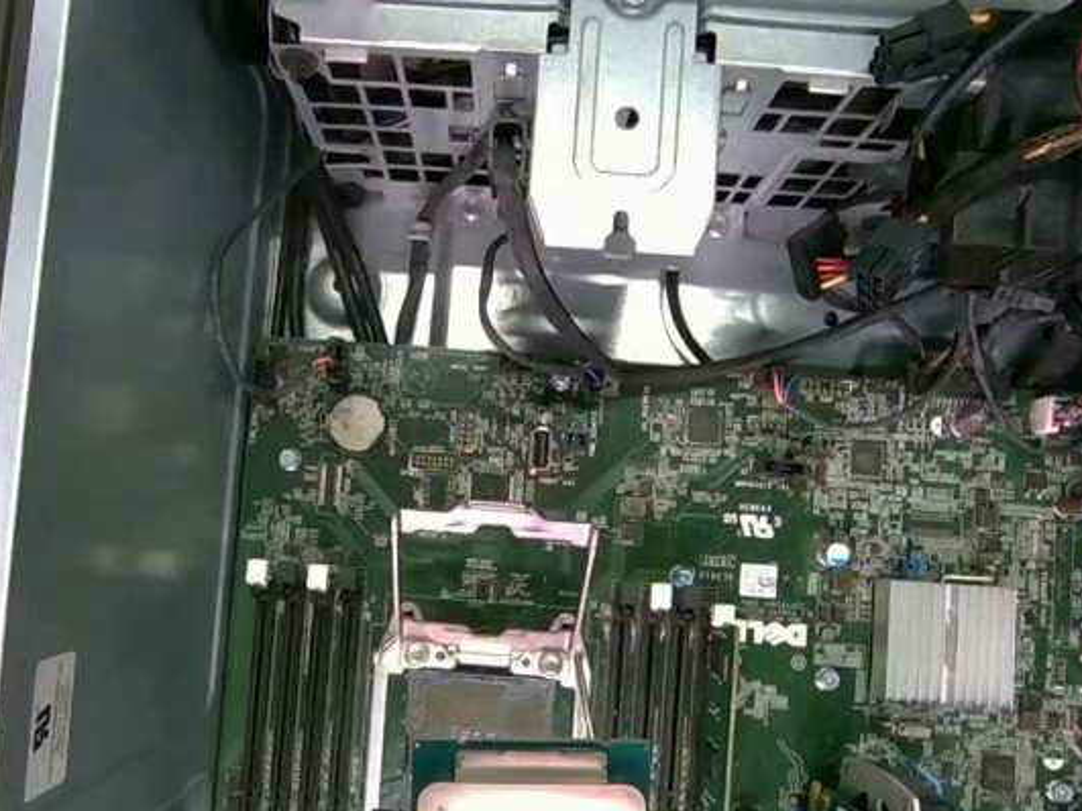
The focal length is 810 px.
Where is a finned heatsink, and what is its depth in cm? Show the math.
Pixel: (946, 644)
Edges: (872, 641), (1015, 647)
Size in the image = sqrt((1015 - 872)^2 + (647 - 641)^2) = 143 px
Actual size ≈ 4.7 cm
Distance from the camera = focal length * actual size / size in the image = 810 * 4.7 / 143 = 26.6 cm
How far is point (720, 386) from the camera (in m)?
0.288
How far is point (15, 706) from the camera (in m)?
0.162
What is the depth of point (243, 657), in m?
0.284
